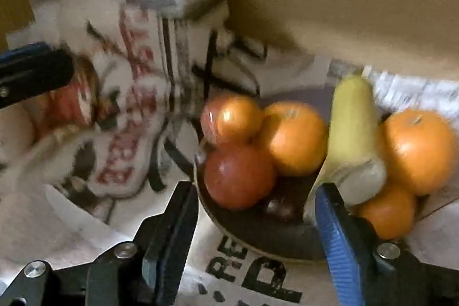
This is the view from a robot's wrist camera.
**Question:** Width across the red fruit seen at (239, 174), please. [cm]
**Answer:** 5.0 cm.

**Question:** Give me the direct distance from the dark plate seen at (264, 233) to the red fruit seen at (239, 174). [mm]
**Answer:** 44 mm.

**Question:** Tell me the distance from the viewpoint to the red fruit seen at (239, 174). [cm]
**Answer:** 20.4 cm.

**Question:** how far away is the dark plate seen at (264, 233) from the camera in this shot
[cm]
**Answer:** 20.1 cm.

